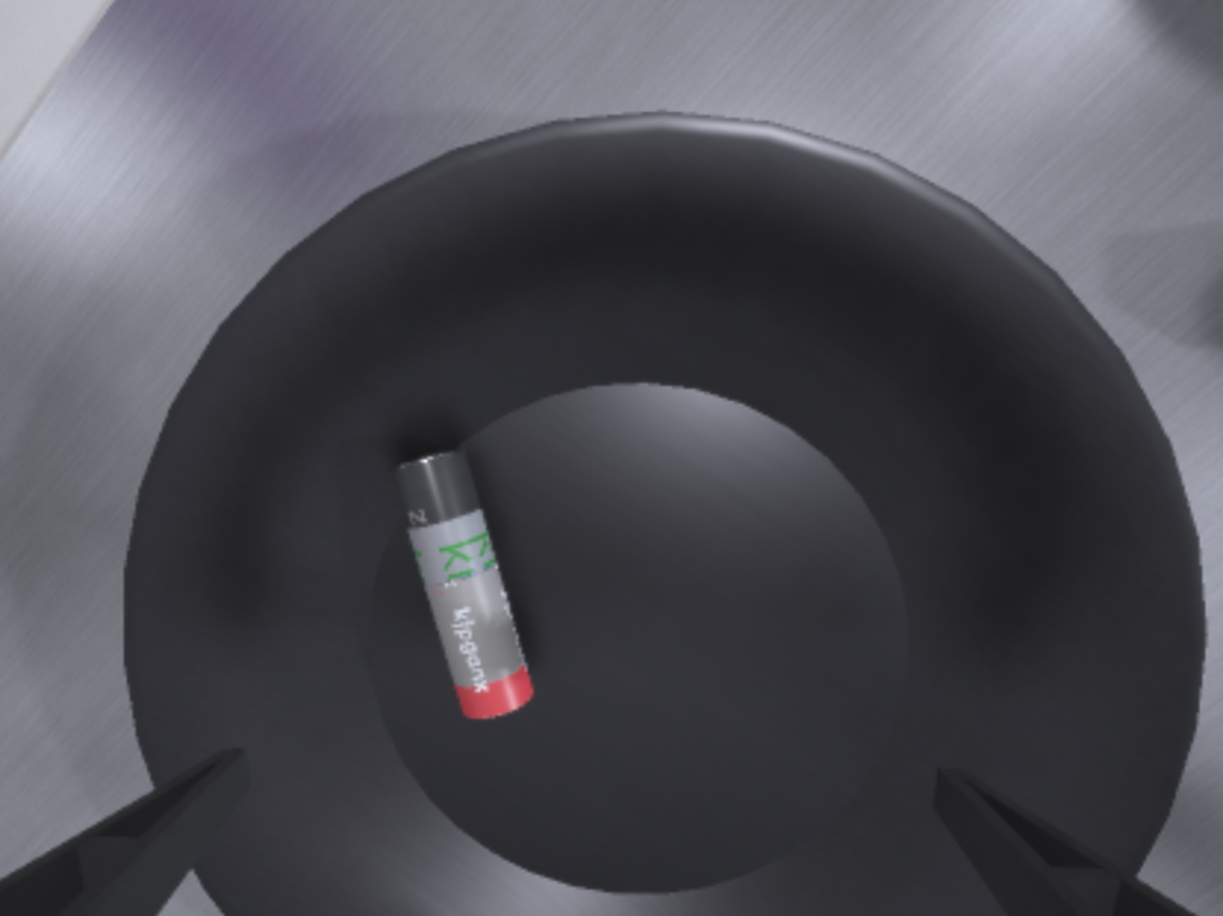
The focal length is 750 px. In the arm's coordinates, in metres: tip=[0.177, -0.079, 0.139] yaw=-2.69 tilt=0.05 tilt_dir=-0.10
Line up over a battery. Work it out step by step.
Battery: at (464, 584)
Spot straight below the gripper: (595, 682)
Gap right in the image ≈ -0.024 m
Gap up in the image ≈ 0.024 m
Image right, in the arm's axes = (cos(yaw), sin(yaw)) = (cos(-2.69), sin(-2.69)) = (-0.900, -0.436)
Image up, in the arm's axes = (-sin(yaw), cos(yaw)) = (0.436, -0.900)
Move = gap right × image right + gap up × image up = -0.024 × (-0.900, -0.436) + 0.024 × (0.436, -0.900) = (0.032, -0.011) m
New position = tip + move = (0.177, -0.079) + (0.032, -0.011) = (0.209, -0.090) m
Distance to move = √(0.032² + (-0.011)²) = 0.034 m
Lined up before the move (within 0.02 m)? 0.034 ≥ 0.02, so no
